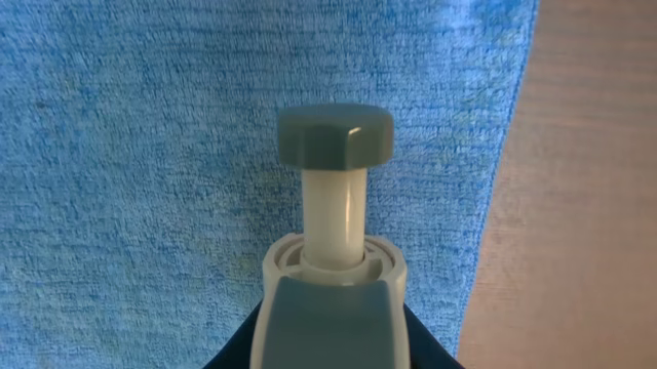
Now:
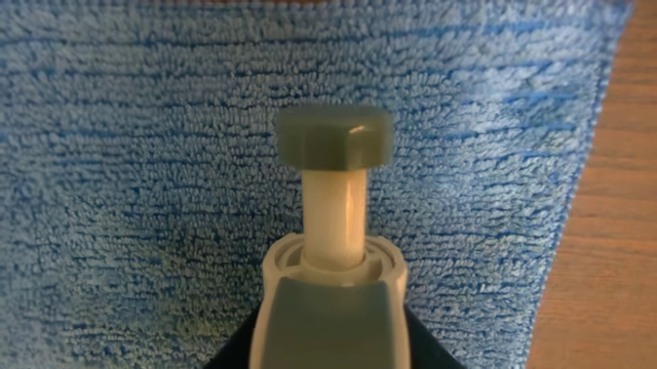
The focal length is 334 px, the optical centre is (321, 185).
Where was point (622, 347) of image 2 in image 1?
[555, 206]
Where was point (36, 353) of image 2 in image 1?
[150, 195]
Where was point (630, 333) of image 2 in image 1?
[560, 195]
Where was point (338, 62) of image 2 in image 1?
out of view
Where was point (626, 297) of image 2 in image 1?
[558, 167]
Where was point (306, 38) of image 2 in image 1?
out of view
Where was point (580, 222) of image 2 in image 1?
[524, 109]
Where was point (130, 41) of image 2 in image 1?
out of view
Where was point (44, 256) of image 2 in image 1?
[160, 124]
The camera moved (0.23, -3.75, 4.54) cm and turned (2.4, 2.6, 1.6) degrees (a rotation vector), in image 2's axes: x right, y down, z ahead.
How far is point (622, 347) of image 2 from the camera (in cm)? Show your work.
Match in image 1: (555, 206)
Lens distortion: small
Corrected for the turn = (555, 206) rotated by (-2.4, -2.6, -1.6) degrees = (534, 213)
Disparity in y = 213 - 347 = -134 px
Pixels from centre = 213 - 185 = 28 px
Depth = (focal length × move down - pixels from centre × move ahead) / disparity = (334 × (-3.75) - 28 × 4.54) / (-134) = (-1252.5 - 127.12) / (-134) = -1379.62 / (-134) = 10.3 cm
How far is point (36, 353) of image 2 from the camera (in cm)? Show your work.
Match in image 1: (150, 195)
Lens distortion: small
Corrected for the turn = (150, 195) rotated by (-2.4, -2.6, -1.6) degrees = (131, 215)
Disparity in y = 215 - 353 = -138 px
Pixels from centre = 215 - 185 = 30 px
Depth = (focal length × move down - pixels from centre × move ahead) / disparity = (334 × (-3.75) - 30 × 4.54) / (-138) = (-1252.5 - 136.2) / (-138) = -1388.7 / (-138) = 10.1 cm
